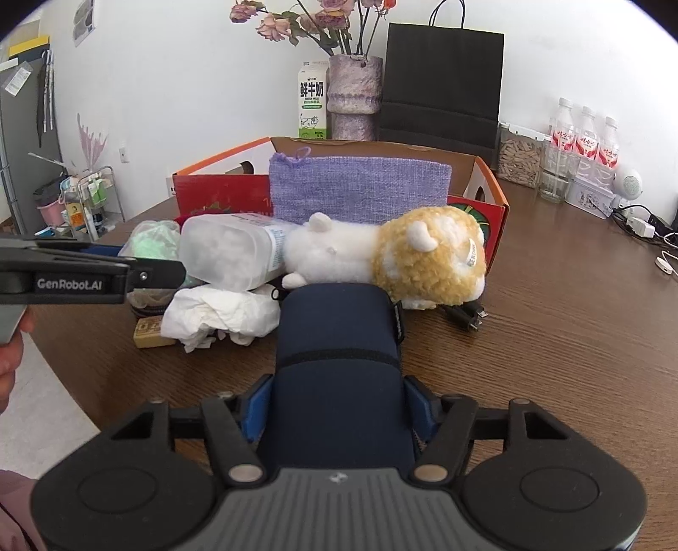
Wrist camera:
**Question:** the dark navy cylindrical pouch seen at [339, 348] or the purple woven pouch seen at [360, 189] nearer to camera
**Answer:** The dark navy cylindrical pouch

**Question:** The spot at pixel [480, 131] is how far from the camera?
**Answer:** 524 millimeters

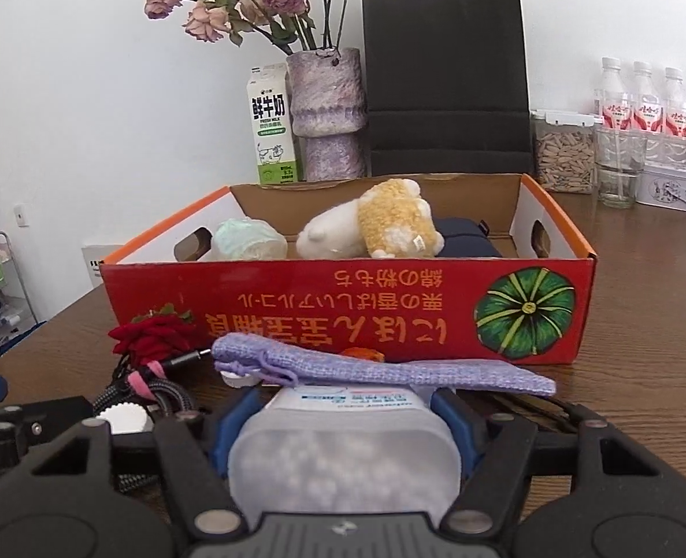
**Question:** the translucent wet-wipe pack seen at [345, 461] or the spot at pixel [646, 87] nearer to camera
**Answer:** The translucent wet-wipe pack seen at [345, 461]

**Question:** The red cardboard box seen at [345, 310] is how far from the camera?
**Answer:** 249 millimeters

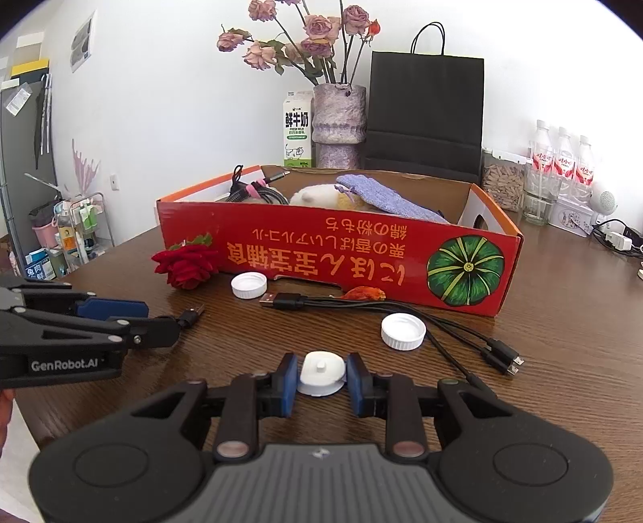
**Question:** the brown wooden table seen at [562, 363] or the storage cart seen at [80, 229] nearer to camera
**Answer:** The brown wooden table

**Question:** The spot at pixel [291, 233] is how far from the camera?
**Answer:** 230 millimeters

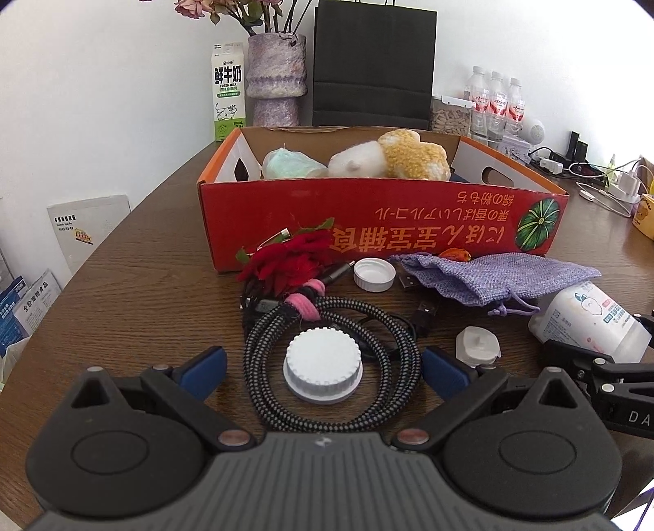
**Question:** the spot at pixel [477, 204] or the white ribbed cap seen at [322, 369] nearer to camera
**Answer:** The white ribbed cap seen at [322, 369]

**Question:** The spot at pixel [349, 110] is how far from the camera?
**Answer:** 578 millimeters

